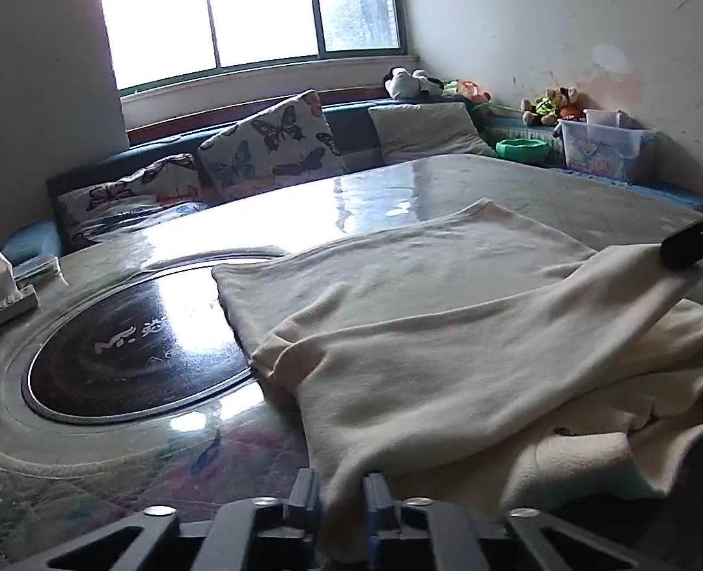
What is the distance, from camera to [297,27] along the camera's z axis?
2.885 metres

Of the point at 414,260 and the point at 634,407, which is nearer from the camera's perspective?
the point at 634,407

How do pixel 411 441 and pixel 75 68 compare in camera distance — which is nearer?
pixel 411 441

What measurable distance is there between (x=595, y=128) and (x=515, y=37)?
896mm

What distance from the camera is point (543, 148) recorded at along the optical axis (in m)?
2.195

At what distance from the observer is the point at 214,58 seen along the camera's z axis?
2.696m

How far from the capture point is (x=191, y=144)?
6.571 feet

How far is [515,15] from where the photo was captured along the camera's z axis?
92.76 inches

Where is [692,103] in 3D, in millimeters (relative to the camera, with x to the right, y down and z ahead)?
(1495, -885, 1652)

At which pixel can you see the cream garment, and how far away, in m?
[468,323], 0.250 m

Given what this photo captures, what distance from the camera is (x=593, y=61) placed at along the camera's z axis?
6.728ft

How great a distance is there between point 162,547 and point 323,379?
13.6 centimetres

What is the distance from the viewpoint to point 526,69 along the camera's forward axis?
8.057ft

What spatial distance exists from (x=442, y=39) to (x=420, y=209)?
2935 mm

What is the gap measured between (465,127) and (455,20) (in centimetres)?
94.4

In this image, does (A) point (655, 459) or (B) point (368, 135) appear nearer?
(A) point (655, 459)

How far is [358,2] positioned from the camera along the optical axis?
3.019 metres

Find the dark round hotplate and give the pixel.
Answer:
(130, 362)

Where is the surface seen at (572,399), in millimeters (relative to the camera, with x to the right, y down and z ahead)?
(95, 46, 187)
